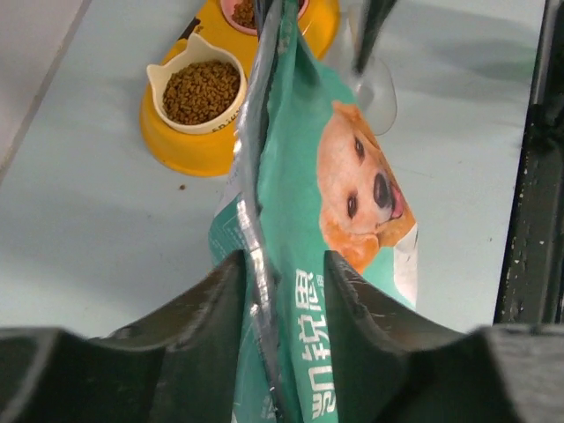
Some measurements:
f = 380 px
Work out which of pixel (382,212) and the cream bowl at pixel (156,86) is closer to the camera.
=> Pixel (382,212)
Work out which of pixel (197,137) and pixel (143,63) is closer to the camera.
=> Pixel (197,137)
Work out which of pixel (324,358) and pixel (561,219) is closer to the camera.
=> Pixel (324,358)
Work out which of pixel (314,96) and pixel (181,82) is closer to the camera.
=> Pixel (314,96)
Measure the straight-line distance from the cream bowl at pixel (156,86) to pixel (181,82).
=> 0.035m
